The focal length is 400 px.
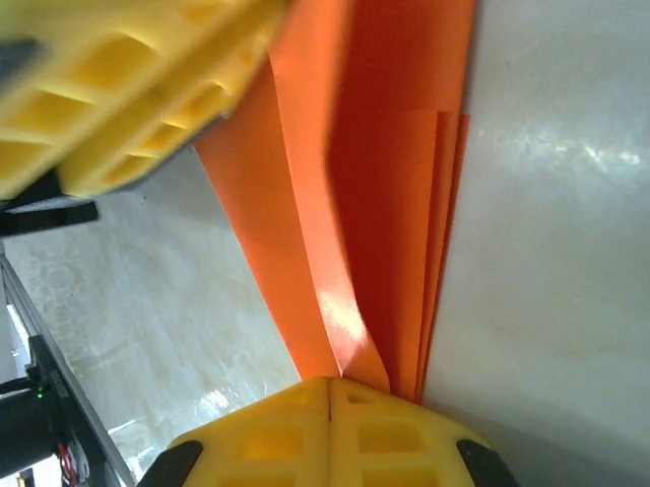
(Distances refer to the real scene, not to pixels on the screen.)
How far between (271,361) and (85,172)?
0.225ft

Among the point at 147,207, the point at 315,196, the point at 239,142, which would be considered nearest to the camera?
the point at 315,196

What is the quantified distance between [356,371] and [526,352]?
3.6 centimetres

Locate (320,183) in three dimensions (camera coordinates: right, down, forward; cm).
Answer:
(-0.1, -1.3, 8.1)

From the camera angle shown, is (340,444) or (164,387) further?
(164,387)

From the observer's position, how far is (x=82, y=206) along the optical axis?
0.110m

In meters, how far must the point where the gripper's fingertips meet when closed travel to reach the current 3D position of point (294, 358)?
0.015

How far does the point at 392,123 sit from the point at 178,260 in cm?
10.6

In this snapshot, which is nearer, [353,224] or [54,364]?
[353,224]

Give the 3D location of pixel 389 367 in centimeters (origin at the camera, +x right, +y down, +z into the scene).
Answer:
(1.3, 2.4, 8.1)

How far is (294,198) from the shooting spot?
9.5 centimetres

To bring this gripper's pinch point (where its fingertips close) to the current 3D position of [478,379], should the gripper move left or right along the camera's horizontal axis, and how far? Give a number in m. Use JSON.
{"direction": "right", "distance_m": 0.026}

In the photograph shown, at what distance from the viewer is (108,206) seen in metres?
0.194

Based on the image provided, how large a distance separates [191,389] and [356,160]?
0.125 meters

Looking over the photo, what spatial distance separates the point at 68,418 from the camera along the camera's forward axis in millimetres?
319

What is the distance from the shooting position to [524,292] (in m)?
0.062

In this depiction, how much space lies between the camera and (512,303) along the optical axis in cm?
6.4

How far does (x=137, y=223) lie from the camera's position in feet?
0.560

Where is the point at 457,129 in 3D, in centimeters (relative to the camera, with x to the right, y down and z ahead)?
(2.2, -1.9, 6.5)

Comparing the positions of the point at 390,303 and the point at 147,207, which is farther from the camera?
the point at 147,207

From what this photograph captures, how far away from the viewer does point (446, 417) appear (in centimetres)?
7.6

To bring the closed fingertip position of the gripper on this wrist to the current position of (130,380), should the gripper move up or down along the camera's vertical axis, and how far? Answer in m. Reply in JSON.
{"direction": "down", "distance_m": 0.036}

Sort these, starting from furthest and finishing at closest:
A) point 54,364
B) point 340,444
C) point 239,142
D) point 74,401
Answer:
point 54,364 → point 74,401 → point 239,142 → point 340,444

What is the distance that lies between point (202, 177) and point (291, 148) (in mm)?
51

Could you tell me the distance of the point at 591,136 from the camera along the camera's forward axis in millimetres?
53

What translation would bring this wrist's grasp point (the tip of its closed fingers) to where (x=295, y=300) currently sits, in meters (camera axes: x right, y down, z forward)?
(-0.008, -0.022, 0.007)

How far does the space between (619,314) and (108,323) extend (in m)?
0.240
